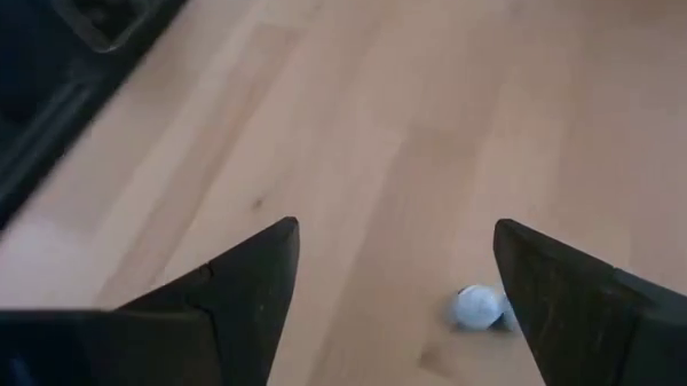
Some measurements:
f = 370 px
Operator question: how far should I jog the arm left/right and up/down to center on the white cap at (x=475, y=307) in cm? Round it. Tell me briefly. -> Shift it 3 centimeters right and 5 centimeters down.
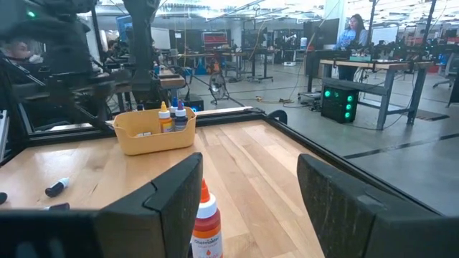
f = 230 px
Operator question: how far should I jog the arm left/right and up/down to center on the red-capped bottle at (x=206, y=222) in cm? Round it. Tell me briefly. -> Shift it 3 centimeters left and 12 centimeters down.
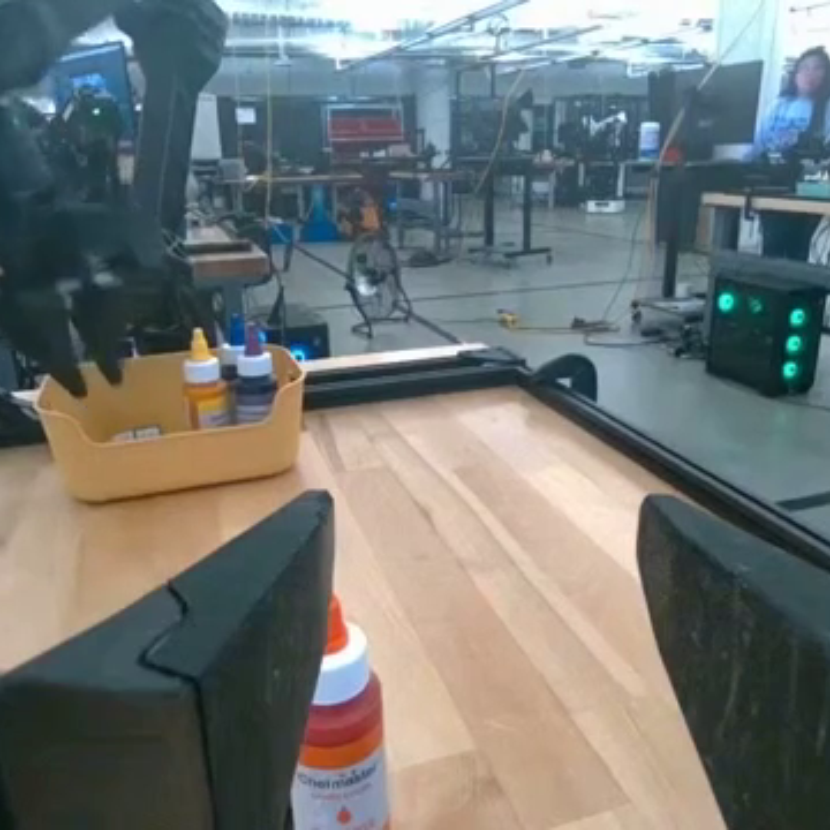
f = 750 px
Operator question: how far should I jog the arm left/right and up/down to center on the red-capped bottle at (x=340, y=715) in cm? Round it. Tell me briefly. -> Shift it 4 centimeters left and 12 centimeters down.
